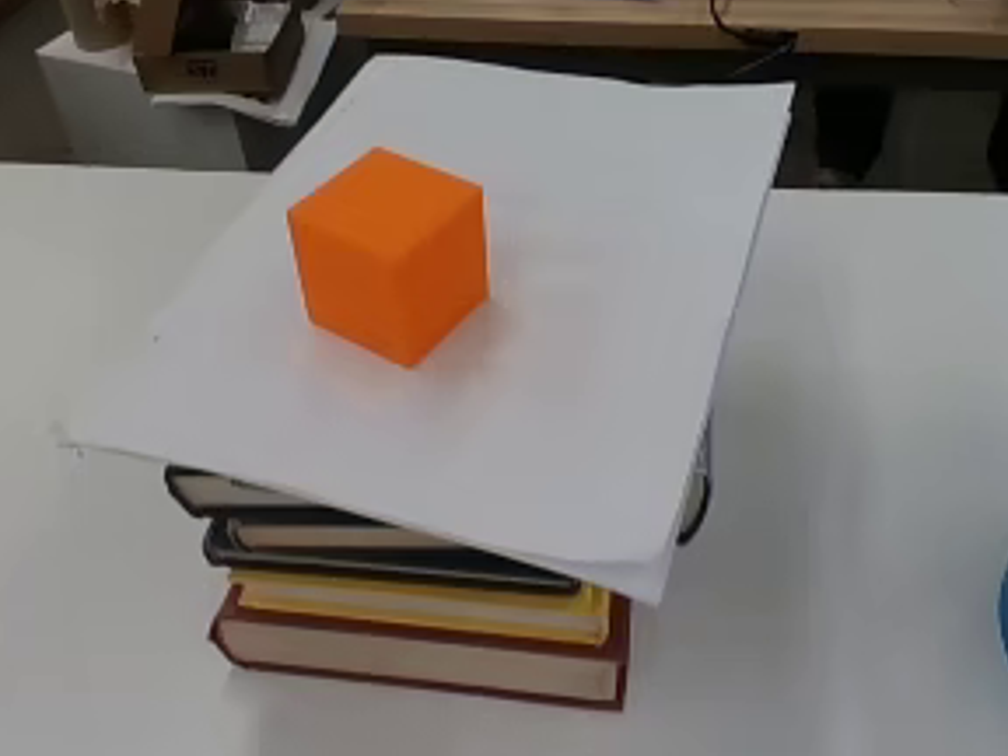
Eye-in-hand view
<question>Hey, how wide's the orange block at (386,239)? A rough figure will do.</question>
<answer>8 cm</answer>
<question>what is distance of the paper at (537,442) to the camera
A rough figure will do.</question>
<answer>35 cm</answer>
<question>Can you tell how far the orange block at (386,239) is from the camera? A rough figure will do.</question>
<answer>35 cm</answer>
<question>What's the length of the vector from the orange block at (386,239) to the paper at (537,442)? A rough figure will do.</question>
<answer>8 cm</answer>
